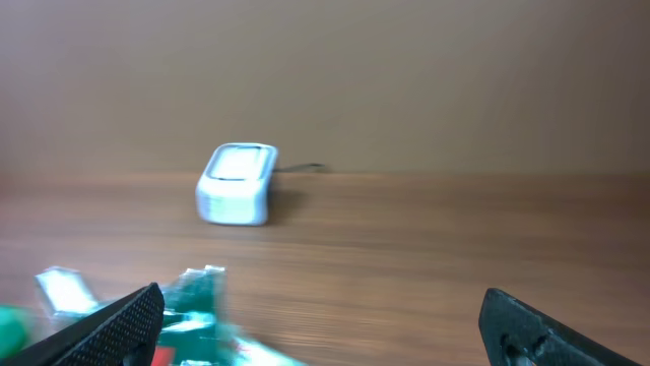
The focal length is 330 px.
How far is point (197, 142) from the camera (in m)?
0.665
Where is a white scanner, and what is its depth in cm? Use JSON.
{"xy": [236, 178], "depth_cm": 49.2}
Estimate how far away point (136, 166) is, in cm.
71.7
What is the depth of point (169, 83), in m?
0.620
